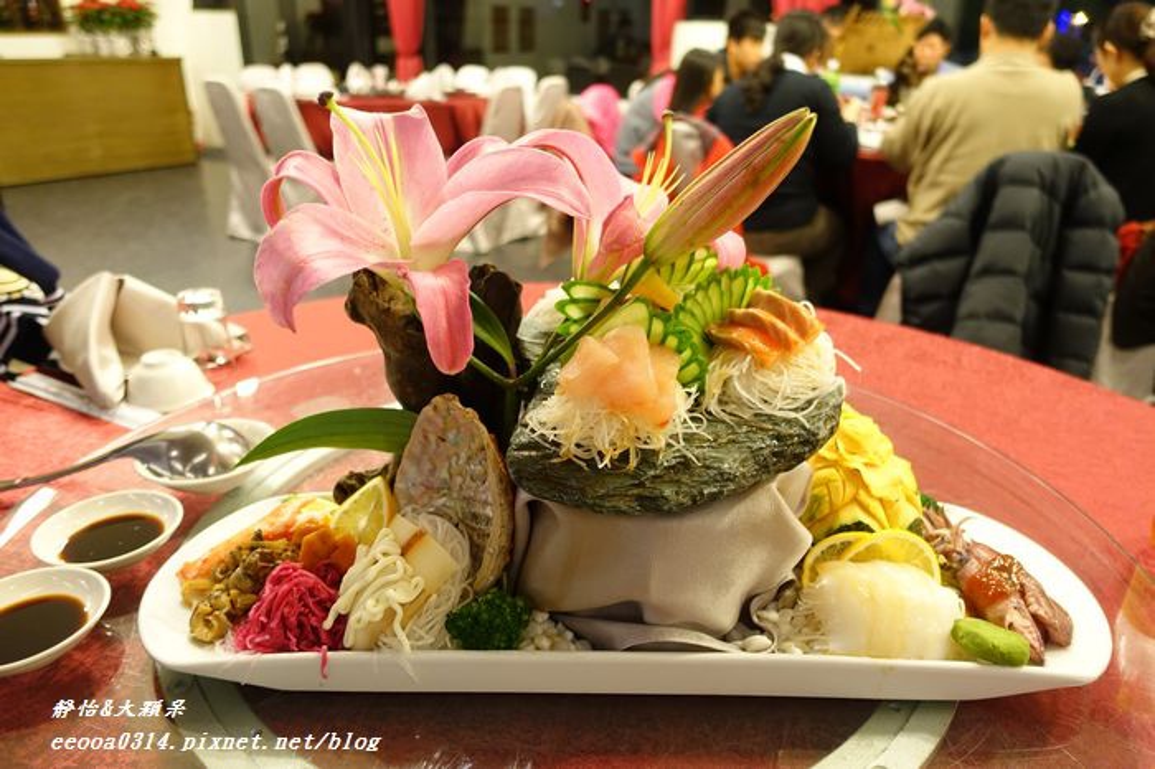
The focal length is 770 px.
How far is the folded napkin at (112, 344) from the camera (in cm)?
93.3
